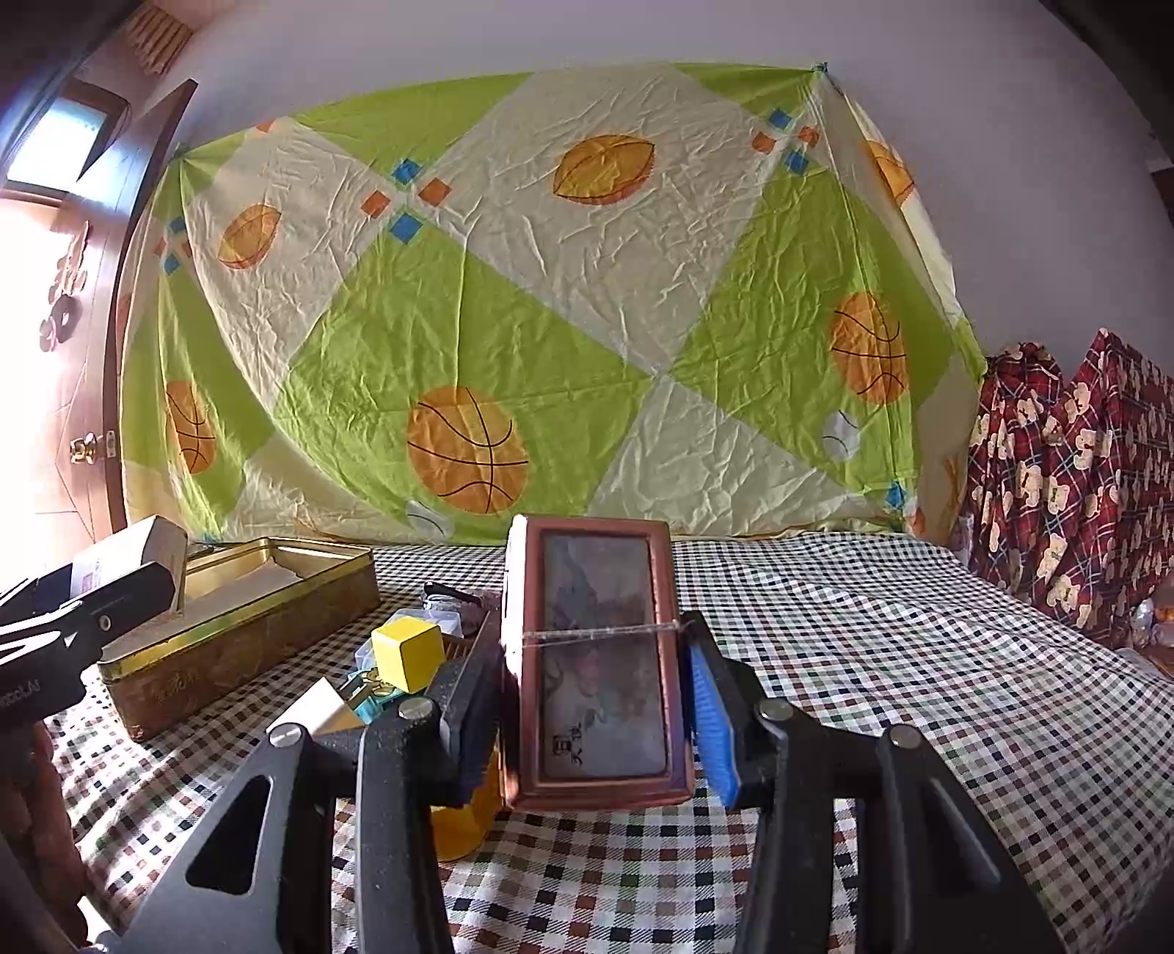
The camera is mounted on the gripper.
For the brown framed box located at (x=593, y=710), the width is 3.9 cm.
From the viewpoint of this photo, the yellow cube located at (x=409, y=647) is 19.6 cm away.
